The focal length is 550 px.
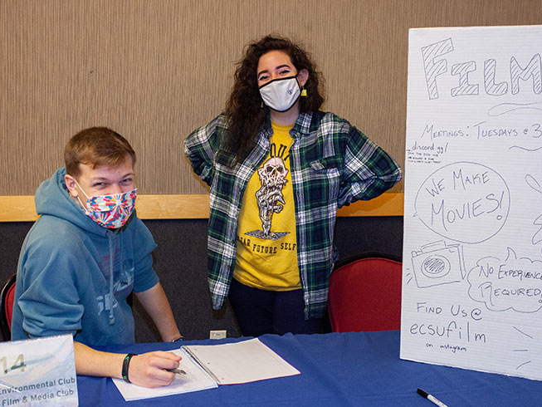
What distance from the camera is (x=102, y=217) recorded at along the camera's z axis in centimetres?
149

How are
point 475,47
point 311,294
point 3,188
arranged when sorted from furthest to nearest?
1. point 3,188
2. point 311,294
3. point 475,47

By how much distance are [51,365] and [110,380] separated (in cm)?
23

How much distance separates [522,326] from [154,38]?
7.04ft

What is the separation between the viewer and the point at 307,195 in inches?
86.5

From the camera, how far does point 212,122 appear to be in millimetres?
2460

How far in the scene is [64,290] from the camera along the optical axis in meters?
1.34

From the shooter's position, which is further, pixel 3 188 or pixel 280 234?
pixel 3 188

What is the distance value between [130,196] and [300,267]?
2.92 feet

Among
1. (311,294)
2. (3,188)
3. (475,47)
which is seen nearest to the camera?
(475,47)

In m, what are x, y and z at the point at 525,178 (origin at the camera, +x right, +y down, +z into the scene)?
(0.63, -0.06, 1.34)

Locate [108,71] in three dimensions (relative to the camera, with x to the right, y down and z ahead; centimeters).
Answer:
(-80, -65, 271)

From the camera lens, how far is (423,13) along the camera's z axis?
2.99 metres

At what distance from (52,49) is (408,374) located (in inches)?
86.9

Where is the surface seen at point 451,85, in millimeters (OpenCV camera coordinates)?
(460, -300, 1393)

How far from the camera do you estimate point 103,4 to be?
267 cm

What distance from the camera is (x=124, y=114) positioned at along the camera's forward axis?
2.75 metres

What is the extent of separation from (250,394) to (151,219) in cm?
171

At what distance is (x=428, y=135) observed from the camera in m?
1.42

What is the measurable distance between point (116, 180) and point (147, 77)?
1395mm

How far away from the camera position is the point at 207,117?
2866 mm

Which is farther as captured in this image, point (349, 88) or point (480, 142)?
point (349, 88)

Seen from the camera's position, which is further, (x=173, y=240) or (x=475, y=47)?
(x=173, y=240)
